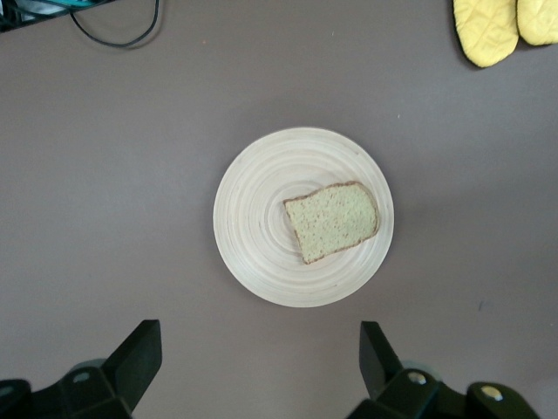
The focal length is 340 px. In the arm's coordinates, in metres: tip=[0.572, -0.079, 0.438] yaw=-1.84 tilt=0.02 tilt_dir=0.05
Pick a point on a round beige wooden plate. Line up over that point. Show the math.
Round beige wooden plate: at (262, 236)
Spot straight below the gripper: (277, 231)
Error right in the image ≈ -0.027 m
Error up in the image ≈ -0.010 m
Image right, in the arm's axes = (cos(yaw), sin(yaw)) = (cos(-1.84), sin(-1.84)) = (-0.266, -0.964)
Image up, in the arm's axes = (-sin(yaw), cos(yaw)) = (0.964, -0.266)
Move = error right × image right + error up × image up = -0.027 × (-0.266, -0.964) + (-0.010) × (0.964, -0.266) = (-0.002, 0.029) m
Goal = tip + move = (0.572, -0.079) + (-0.002, 0.029) = (0.570, -0.050) m
Length of the move = √((-0.002)² + 0.029²) = 0.029 m
Lined up already (within 0.02 m)? 0.029 ≥ 0.02, so no
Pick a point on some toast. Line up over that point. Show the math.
Toast: at (333, 221)
Spot straight below the gripper: (277, 231)
Error right in the image ≈ 0.095 m
Error up in the image ≈ 0.017 m
Image right, in the arm's axes = (cos(yaw), sin(yaw)) = (cos(-1.84), sin(-1.84)) = (-0.266, -0.964)
Image up, in the arm's axes = (-sin(yaw), cos(yaw)) = (0.964, -0.266)
Move = error right × image right + error up × image up = 0.095 × (-0.266, -0.964) + 0.017 × (0.964, -0.266) = (-0.009, -0.096) m
Goal = tip + move = (0.572, -0.079) + (-0.009, -0.096) = (0.563, -0.175) m
Length of the move = √((-0.009)² + (-0.096)²) = 0.096 m
Lined up already (within 0.02 m)? 0.096 ≥ 0.02, so no
